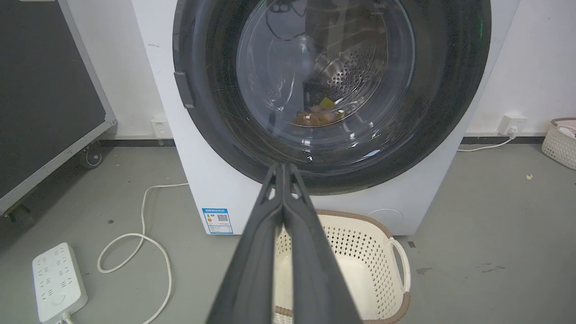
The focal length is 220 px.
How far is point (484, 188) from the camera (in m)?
0.810
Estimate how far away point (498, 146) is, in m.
1.030
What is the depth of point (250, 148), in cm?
43.8
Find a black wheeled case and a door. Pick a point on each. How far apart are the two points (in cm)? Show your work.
Black wheeled case: at (45, 89), depth ≈ 72.7 cm
Door: at (216, 112), depth ≈ 40.0 cm
Gap across the image ≈ 74.0 cm
Depth gap = 72.7 - 40.0 = 32.7 cm
Distance = sqrt(gap across the image^2 + depth gap^2) = sqrt(74.0^2 + 32.7^2) = 80.9 cm
